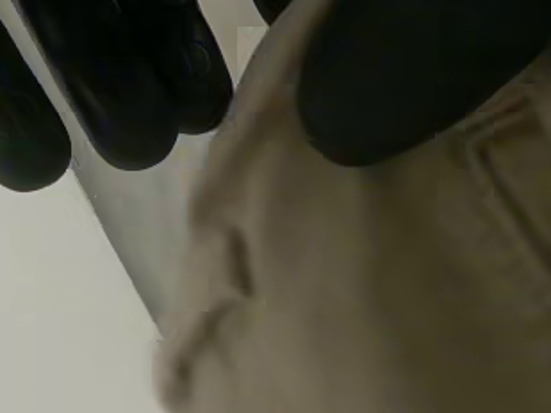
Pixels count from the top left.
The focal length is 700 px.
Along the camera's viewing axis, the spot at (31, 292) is 0.56 m out.
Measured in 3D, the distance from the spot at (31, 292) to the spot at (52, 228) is 0.06 m.
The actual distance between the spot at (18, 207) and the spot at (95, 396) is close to 0.17 m.
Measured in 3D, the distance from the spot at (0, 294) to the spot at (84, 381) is 0.10 m.
